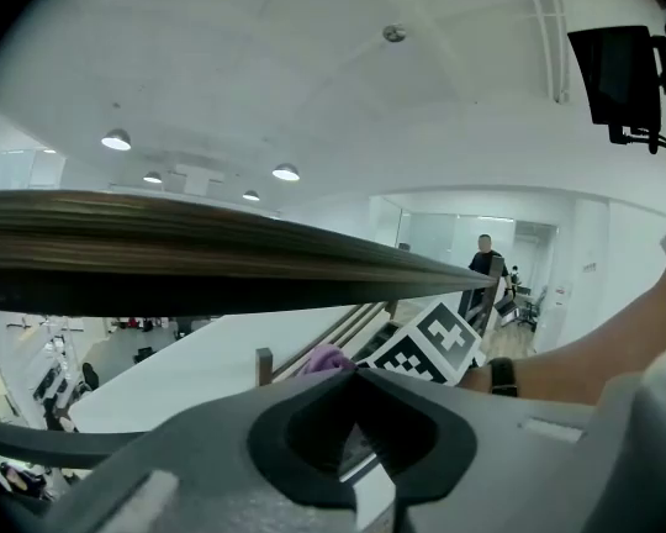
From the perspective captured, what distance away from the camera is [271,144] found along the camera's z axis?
4138mm

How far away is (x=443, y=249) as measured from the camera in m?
3.91

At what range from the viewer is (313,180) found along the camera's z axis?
468.1cm

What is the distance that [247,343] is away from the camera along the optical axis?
161.8cm

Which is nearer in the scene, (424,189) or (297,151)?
(424,189)

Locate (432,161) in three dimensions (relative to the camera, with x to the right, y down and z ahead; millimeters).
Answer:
(1373, -1523, 2246)

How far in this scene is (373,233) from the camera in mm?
3686

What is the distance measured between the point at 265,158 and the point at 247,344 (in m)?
5.04

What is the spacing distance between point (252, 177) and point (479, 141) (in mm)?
6447

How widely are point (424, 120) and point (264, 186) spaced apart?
222.45 inches

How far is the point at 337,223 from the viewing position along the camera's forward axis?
440.2 centimetres

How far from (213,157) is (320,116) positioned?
3.65m

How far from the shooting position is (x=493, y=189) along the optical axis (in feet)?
5.50

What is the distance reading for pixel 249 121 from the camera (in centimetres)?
328.3

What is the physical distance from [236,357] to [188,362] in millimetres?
435

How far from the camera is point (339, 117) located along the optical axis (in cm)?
304.1

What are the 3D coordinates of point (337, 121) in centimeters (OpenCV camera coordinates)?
(2.9, -282.9, 315.5)

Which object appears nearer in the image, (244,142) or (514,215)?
(514,215)

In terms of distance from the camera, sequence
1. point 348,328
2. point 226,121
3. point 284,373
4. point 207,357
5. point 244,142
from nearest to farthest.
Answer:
point 207,357 → point 284,373 → point 348,328 → point 226,121 → point 244,142

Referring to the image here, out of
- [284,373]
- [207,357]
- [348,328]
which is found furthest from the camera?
[348,328]

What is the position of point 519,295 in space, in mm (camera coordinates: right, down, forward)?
(5852, 864, 4193)

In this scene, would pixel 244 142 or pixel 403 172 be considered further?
pixel 244 142

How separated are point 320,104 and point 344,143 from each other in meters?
1.10
